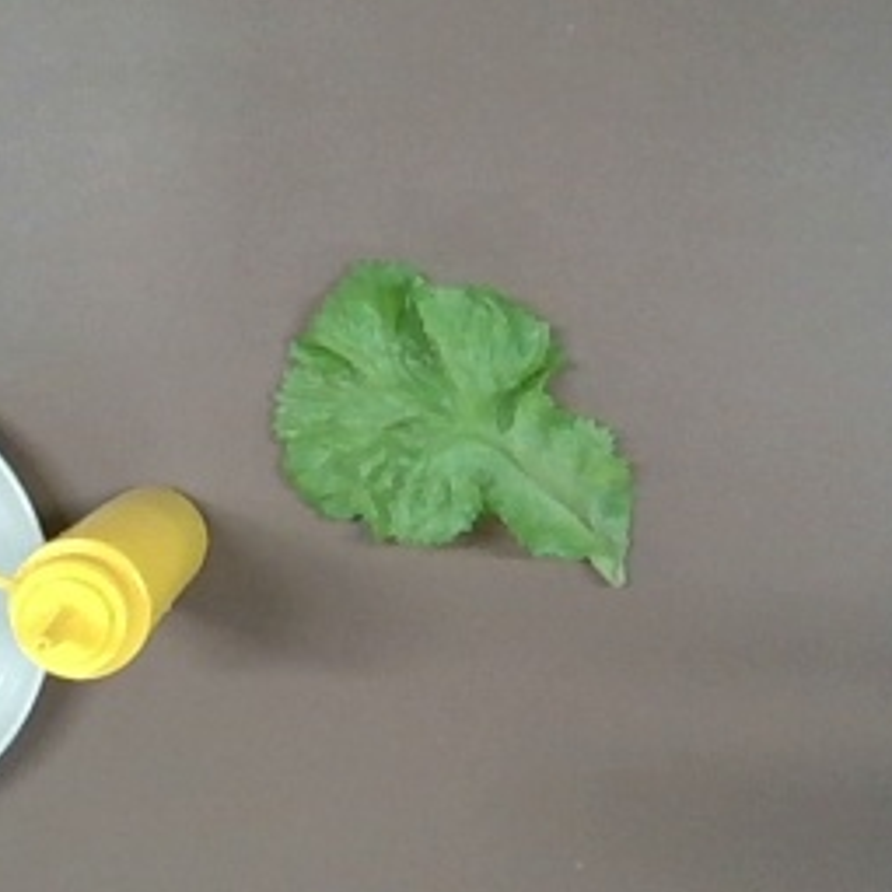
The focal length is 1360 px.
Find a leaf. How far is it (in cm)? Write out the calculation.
Position in the image: (418, 418)
Edge pixels: (280, 381), (617, 444)
Size in pixels = sqrt((617 - 280)**2 + (444 - 381)**2) = 343 px
True size ~ 14.4 cm
Depth = focal length * true size / size in pixels = 1360 * 14.4 / 343 = 57.1 cm
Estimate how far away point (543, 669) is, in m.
0.587
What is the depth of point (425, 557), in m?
0.583
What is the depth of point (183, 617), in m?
0.588
